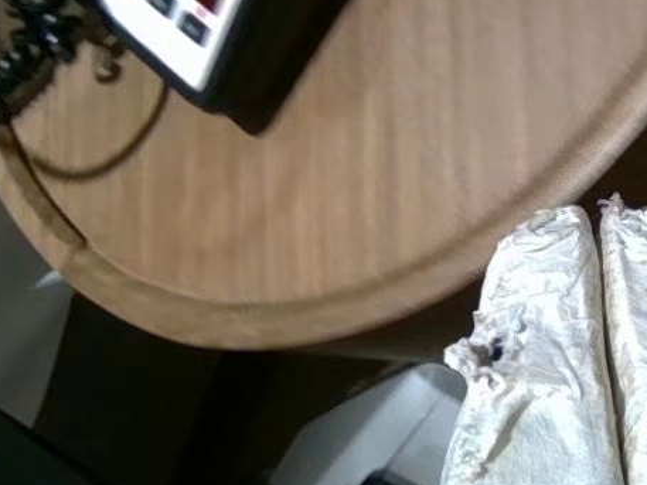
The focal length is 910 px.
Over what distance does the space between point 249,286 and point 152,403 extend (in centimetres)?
63.3

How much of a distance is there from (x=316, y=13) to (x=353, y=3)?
1.5 cm

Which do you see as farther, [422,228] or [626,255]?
[422,228]

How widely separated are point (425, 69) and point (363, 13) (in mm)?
39

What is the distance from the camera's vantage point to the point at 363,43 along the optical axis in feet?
1.157

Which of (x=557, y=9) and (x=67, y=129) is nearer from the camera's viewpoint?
(x=557, y=9)

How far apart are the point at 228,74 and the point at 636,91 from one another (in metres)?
0.151

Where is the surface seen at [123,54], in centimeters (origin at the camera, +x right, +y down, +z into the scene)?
(-8.5, -8.2, 43.1)

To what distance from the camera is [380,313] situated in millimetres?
317

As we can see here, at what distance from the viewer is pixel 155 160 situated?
16.24 inches

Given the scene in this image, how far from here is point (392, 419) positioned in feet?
2.338

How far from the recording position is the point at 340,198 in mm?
349

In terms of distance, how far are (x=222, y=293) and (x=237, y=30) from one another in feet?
0.337

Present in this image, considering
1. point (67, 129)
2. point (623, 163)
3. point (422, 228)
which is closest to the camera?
point (623, 163)

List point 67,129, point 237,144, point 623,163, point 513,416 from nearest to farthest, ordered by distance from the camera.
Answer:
point 513,416, point 623,163, point 237,144, point 67,129

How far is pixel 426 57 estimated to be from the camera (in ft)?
1.093

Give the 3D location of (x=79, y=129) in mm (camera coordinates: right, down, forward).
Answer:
(-107, -51, 446)

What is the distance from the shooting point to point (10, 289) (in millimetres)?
795

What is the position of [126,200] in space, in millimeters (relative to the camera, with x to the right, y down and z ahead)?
(-82, -18, 420)

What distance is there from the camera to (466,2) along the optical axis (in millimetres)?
326

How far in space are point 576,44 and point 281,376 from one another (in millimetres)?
818

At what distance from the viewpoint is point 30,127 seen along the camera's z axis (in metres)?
0.467

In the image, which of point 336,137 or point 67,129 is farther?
point 67,129
